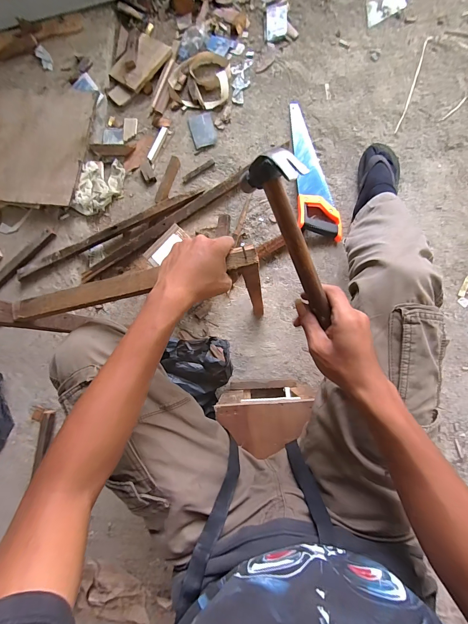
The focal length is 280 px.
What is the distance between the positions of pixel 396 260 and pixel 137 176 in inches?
31.34

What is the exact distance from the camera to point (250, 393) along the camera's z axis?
2.419 feet

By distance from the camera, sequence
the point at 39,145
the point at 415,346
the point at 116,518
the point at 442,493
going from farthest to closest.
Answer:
the point at 39,145 → the point at 116,518 → the point at 415,346 → the point at 442,493

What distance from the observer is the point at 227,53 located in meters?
0.879

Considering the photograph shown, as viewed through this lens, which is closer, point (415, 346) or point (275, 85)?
point (415, 346)

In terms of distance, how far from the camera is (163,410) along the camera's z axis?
42.9cm

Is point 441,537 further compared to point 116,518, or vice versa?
point 116,518

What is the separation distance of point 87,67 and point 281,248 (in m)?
0.855

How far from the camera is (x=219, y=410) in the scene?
0.552 m

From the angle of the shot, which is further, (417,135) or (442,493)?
(417,135)

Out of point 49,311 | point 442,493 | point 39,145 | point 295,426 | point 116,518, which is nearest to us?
point 442,493

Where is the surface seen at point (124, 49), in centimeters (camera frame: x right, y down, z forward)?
(-35.2, -84.6, 91.2)

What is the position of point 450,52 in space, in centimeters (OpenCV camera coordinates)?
(61.2, -73.6, 80.2)

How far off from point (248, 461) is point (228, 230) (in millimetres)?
595

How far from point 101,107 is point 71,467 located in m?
1.048

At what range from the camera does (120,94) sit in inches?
35.85

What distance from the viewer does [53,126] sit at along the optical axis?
2.769 feet

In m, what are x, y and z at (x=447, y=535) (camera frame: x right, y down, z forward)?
(0.208, 0.217, 0.276)

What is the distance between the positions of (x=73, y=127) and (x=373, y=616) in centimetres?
115.7

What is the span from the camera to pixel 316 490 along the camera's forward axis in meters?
0.409

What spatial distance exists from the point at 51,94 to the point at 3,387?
90.4 centimetres

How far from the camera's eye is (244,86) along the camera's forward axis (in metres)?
0.867

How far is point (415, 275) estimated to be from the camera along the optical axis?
1.190ft
